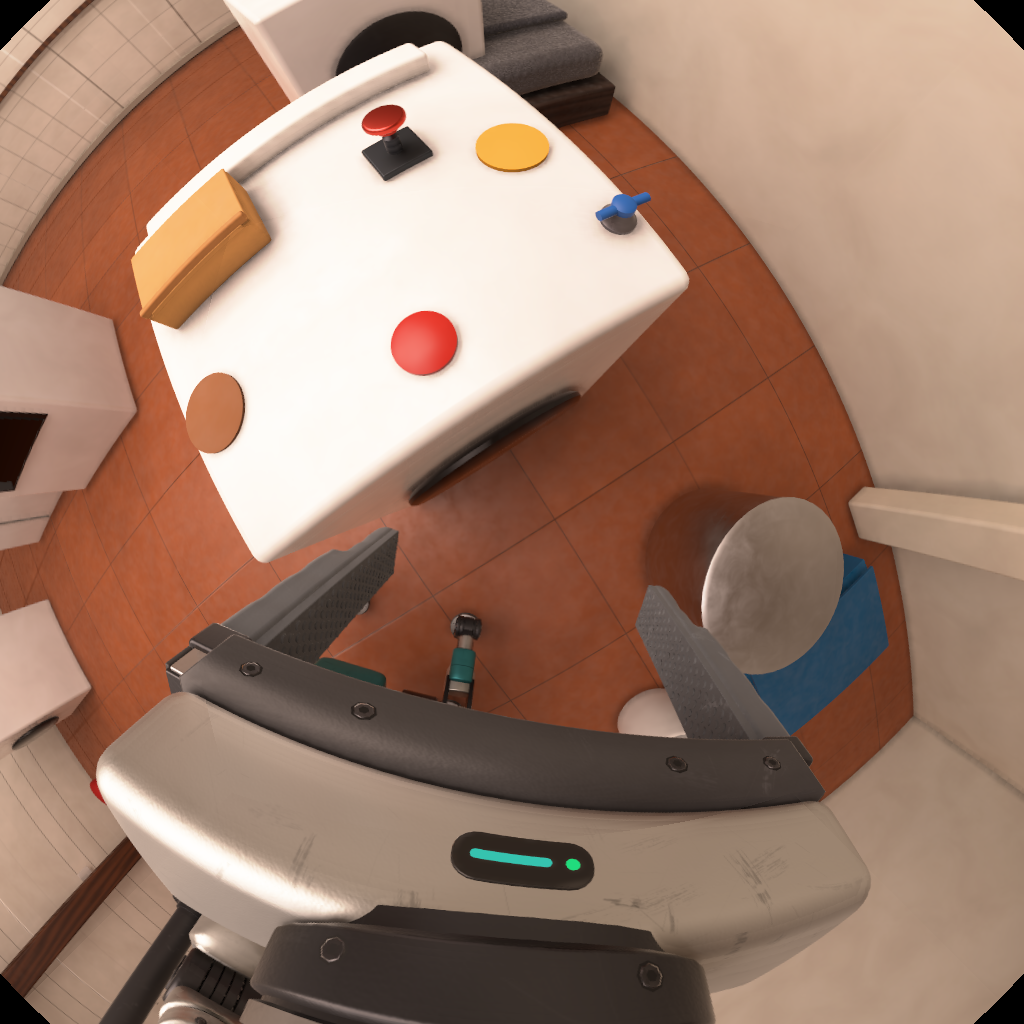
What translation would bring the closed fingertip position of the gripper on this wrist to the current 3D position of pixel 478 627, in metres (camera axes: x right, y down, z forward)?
(-0.092, 0.270, 0.858)

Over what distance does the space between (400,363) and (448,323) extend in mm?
64

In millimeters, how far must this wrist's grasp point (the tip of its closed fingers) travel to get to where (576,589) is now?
1133

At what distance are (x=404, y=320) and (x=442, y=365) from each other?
6.6 centimetres

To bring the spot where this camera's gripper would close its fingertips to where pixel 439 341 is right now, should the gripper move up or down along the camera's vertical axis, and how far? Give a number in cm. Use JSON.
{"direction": "up", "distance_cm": 20.5}

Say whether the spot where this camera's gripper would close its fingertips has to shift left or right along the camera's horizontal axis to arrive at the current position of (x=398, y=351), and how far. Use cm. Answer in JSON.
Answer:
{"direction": "left", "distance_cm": 12.0}

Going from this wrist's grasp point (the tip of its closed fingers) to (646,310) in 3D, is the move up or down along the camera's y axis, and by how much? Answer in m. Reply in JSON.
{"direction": "up", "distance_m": 0.259}

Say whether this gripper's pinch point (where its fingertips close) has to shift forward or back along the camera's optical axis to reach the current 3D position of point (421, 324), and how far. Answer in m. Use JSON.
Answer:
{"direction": "forward", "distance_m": 0.181}

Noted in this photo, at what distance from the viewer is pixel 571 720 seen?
135.3 cm

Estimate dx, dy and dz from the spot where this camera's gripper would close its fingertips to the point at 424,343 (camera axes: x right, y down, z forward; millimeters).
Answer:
(-92, -204, 182)

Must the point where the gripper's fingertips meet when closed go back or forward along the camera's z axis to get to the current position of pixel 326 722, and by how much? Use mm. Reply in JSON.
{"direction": "back", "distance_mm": 147}

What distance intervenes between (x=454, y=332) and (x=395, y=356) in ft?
0.214

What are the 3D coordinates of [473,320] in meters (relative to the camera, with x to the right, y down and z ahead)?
(-0.040, -0.198, 0.398)

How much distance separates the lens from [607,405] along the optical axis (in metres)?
1.238

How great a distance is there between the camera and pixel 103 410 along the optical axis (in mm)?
1036

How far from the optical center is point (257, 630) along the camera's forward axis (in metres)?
0.091

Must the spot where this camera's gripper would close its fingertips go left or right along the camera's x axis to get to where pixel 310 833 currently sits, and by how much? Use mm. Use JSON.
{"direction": "left", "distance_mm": 30}

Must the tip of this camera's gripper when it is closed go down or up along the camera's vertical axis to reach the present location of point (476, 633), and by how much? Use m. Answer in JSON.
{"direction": "down", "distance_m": 0.285}

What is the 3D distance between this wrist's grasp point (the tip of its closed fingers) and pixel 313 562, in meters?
0.102

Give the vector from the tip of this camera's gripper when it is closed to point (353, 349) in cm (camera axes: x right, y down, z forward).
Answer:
(-17.5, -20.9, 19.6)
